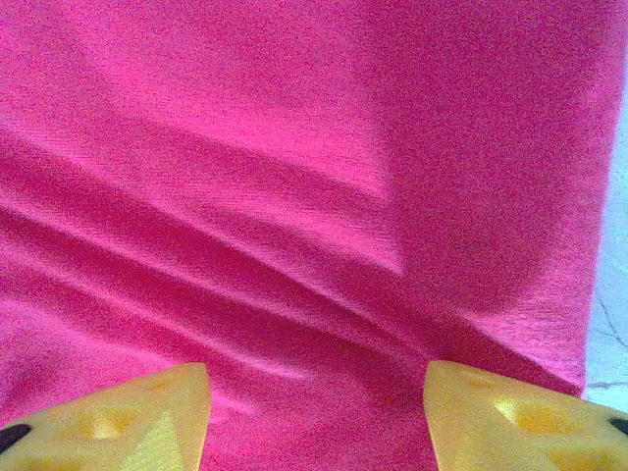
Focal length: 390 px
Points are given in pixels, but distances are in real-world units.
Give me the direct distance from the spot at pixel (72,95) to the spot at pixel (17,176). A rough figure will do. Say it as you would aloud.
Twenty-nine millimetres

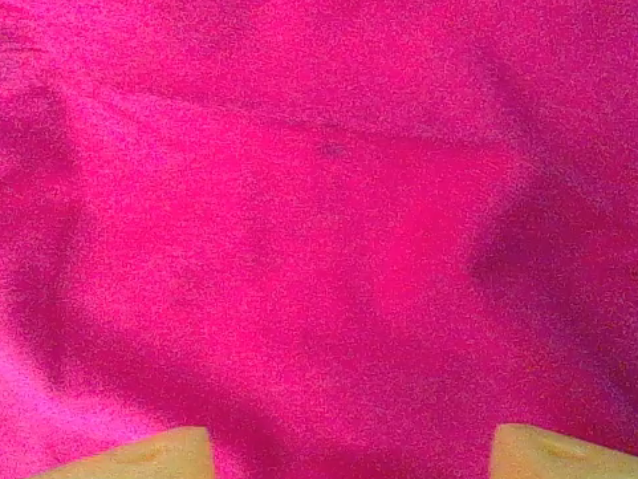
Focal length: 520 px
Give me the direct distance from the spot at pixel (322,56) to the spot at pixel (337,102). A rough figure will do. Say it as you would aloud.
Eleven millimetres

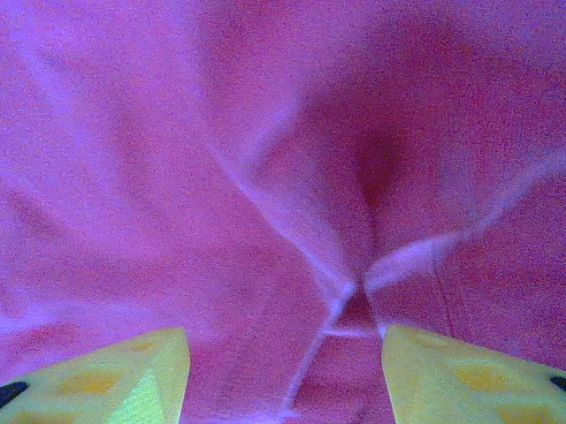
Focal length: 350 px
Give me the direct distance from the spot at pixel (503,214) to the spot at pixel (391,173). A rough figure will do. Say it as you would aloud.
Thirty-two millimetres

